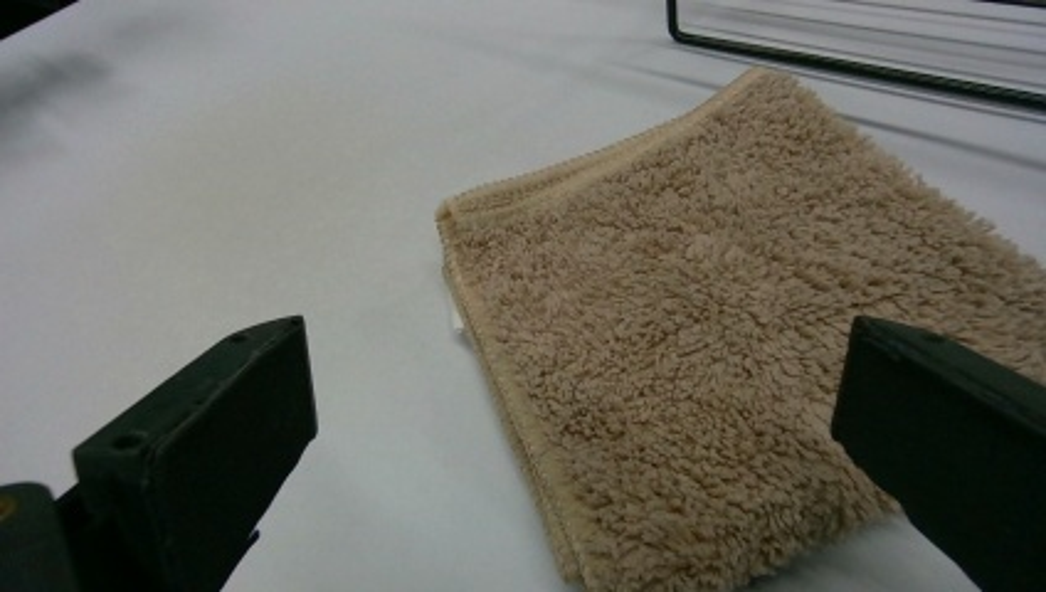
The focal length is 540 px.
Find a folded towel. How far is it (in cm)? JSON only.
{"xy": [726, 371], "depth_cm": 13.6}
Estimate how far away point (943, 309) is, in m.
0.124
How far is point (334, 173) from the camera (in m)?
0.240
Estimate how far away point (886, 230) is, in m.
0.150
